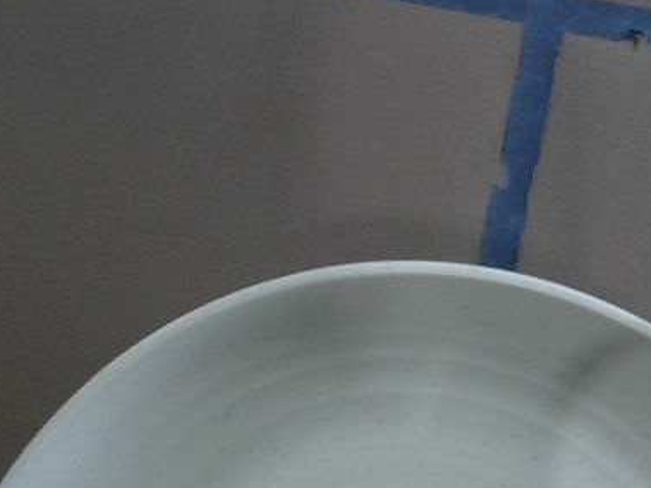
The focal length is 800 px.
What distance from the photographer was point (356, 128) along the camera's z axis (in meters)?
0.200

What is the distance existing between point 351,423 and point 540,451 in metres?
0.043

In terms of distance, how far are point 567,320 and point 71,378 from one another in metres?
0.117

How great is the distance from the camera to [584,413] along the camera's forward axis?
0.177m

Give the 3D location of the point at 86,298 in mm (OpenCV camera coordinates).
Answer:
(-59, 13, 197)

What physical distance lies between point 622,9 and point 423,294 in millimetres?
92

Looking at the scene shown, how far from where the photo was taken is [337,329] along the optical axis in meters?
0.175

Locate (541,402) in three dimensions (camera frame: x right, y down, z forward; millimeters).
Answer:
(49, 36, 179)

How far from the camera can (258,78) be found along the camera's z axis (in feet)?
0.671

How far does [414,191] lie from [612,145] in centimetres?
4.9

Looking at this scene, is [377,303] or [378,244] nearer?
[377,303]

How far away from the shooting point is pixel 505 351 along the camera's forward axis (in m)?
0.176

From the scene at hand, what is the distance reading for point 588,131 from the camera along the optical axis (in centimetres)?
19.7

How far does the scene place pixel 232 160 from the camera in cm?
20.1

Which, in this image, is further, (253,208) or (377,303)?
(253,208)

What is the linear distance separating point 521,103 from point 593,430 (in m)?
0.080

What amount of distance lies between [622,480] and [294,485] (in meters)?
0.074

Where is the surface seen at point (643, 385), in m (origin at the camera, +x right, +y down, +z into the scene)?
(0.069, 0.031, 0.171)

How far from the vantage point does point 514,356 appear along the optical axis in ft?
0.580

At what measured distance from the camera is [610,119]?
0.197 m
